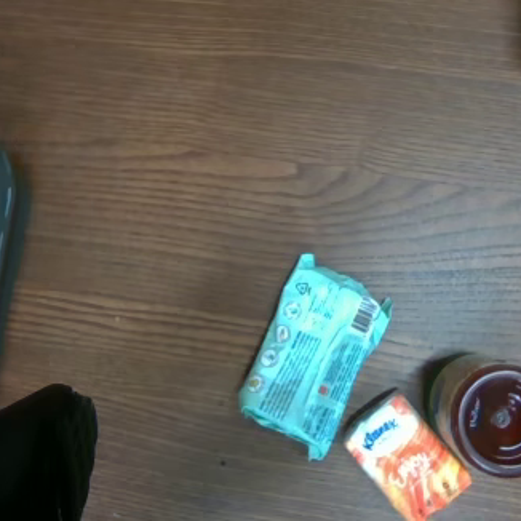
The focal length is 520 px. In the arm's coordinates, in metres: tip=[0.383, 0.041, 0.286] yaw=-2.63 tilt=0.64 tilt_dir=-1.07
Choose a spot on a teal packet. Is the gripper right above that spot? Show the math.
Teal packet: pixel (328, 323)
Spot straight below the gripper: (326, 355)
Gap right in the image ~ 0.001 m
Gap up in the image ~ 0.021 m
Image right, in the arm's axes = (cos(yaw), sin(yaw)) = (cos(-2.63), sin(-2.63)) = (-0.872, -0.490)
Image up, in the arm's axes = (-sin(yaw), cos(yaw)) = (0.490, -0.872)
Move = gap right * image right + gap up * image up = 0.001 * (-0.872, -0.490) + 0.021 * (0.490, -0.872) = (0.009, -0.019) m
New position = tip + move = (0.383, 0.041) + (0.009, -0.019) = (0.392, 0.022) m
Length of the move = sqrt(0.009**2 + (-0.019)**2) = 0.021 m
Lined up (within 0.02 m)? 0.021 >= 0.02, so no
